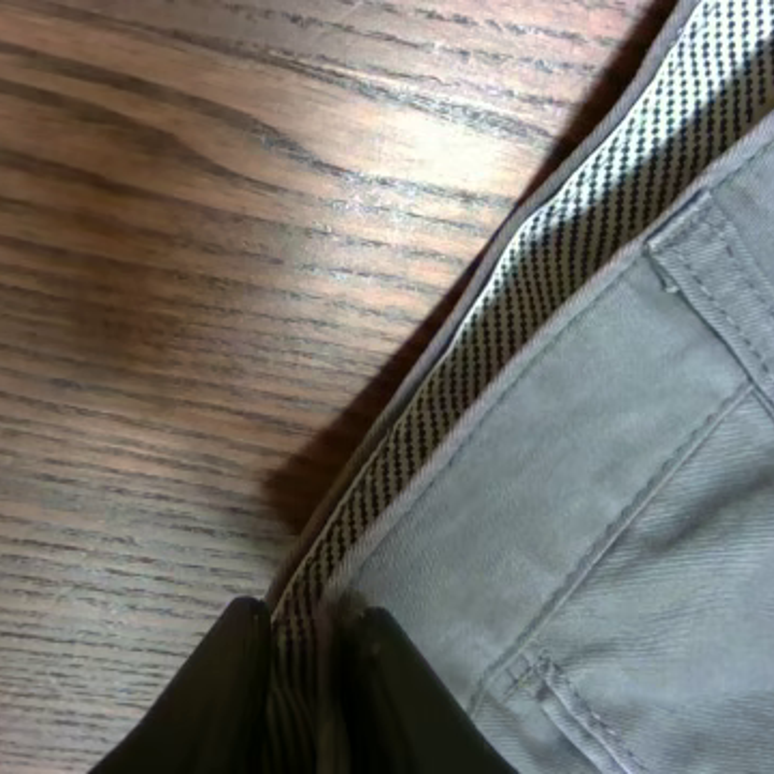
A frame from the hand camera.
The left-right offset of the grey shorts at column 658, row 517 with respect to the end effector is 7 cm right.
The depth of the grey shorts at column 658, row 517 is 14 cm.
